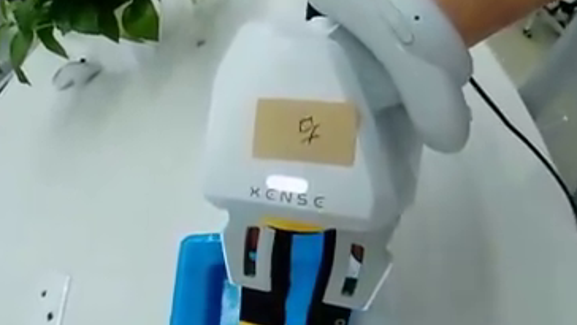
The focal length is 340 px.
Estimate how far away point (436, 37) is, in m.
0.07
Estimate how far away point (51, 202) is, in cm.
39.7
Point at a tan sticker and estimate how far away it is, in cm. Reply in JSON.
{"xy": [294, 129], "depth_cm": 8.0}
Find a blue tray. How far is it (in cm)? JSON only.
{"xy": [205, 292], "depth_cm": 28.4}
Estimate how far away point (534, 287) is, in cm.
23.6
